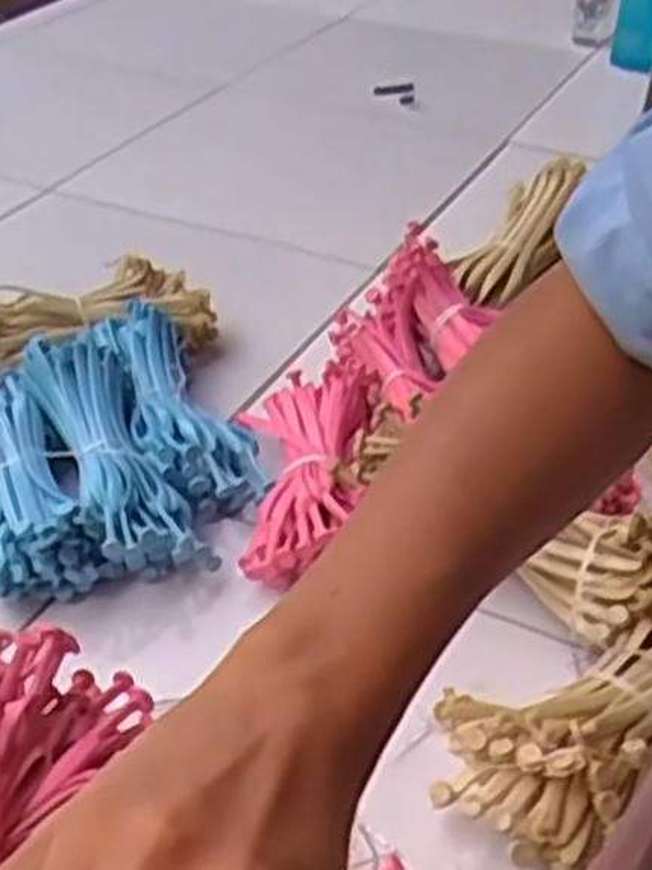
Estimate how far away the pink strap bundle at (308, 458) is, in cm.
79.4
